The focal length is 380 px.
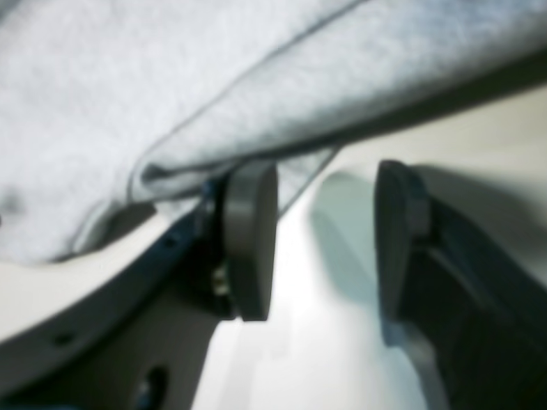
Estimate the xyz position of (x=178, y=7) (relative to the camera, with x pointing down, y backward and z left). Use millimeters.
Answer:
(-84, -170, 39)

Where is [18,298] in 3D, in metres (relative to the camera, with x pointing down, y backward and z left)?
(0.048, -0.210, 0.127)

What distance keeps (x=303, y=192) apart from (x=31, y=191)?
14.4 cm

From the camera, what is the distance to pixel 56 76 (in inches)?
8.13

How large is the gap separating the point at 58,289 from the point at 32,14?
14.7 centimetres

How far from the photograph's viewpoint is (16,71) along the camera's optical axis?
0.224 meters

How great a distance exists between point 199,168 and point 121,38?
82 millimetres

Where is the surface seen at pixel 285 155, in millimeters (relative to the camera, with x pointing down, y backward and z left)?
(-18, -141, -5)

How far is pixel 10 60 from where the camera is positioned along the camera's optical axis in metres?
0.228

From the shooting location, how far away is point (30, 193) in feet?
0.668

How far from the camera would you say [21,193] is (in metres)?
0.207

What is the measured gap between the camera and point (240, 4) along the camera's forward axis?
0.500ft

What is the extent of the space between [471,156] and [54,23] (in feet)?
0.699

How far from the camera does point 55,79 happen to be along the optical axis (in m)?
0.207

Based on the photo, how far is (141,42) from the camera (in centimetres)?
18.0

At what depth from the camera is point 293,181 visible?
0.452 ft
